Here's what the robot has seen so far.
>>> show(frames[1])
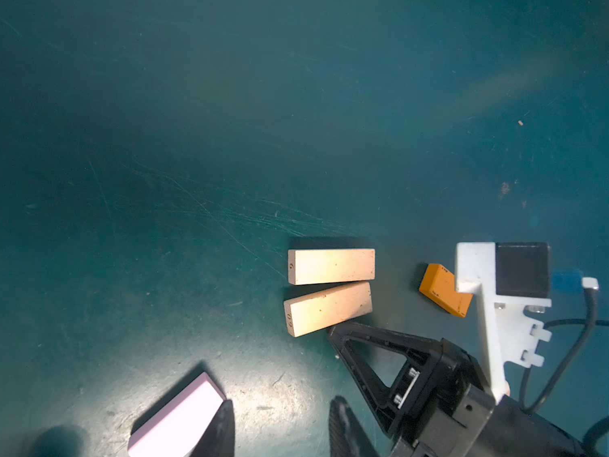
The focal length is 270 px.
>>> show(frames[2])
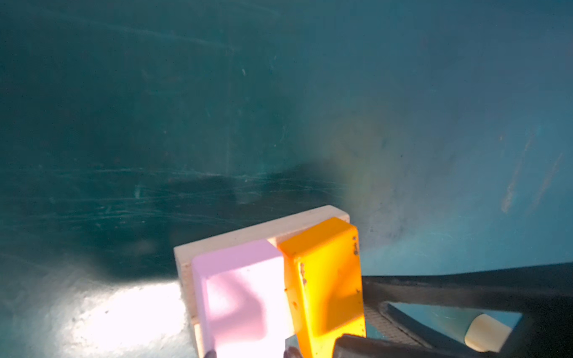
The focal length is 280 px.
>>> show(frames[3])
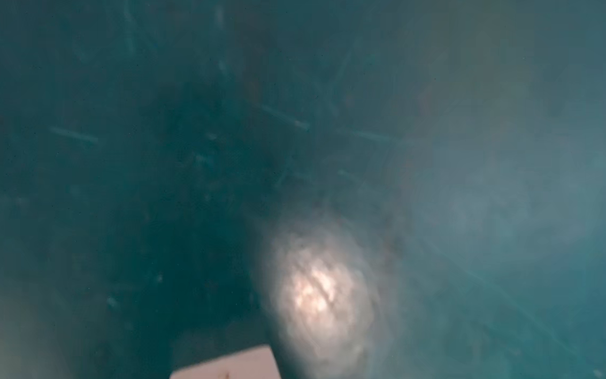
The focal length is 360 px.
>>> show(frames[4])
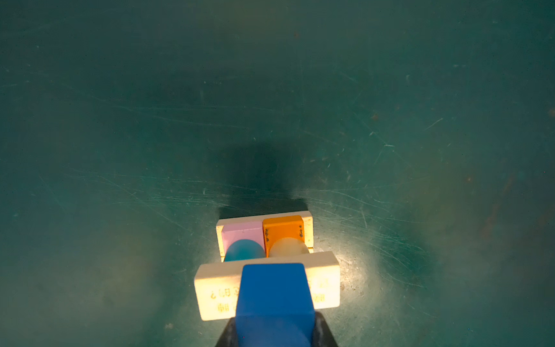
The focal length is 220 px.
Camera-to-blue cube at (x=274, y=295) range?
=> Roughly 3.3 inches.
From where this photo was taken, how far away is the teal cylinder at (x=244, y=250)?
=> Roughly 5.6 inches.
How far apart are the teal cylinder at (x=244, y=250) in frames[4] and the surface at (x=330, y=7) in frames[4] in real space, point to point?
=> Roughly 6.5 inches.
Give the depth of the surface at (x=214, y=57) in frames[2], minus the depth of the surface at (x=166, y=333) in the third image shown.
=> 0.9 inches.
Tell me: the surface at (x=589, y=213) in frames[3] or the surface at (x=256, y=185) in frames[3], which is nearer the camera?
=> The surface at (x=256, y=185) in frames[3].
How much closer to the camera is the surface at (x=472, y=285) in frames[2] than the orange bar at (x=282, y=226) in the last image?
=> 1.4 inches.
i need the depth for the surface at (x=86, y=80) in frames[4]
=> Roughly 6.2 inches.
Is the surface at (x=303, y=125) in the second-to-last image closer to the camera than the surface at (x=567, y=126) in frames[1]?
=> Yes.
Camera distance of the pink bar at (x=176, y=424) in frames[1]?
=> Roughly 6.4 inches.
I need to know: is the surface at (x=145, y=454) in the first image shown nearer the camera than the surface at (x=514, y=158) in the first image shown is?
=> Yes.
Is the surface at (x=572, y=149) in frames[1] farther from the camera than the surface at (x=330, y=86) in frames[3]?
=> Yes.
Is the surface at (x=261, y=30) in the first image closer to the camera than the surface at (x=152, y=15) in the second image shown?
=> No.
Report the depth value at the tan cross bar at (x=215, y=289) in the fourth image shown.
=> Roughly 4.2 inches.
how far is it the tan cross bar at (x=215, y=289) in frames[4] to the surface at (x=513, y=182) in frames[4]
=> Roughly 9.9 inches.
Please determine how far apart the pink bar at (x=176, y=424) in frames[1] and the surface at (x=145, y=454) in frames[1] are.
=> Roughly 0.9 inches.
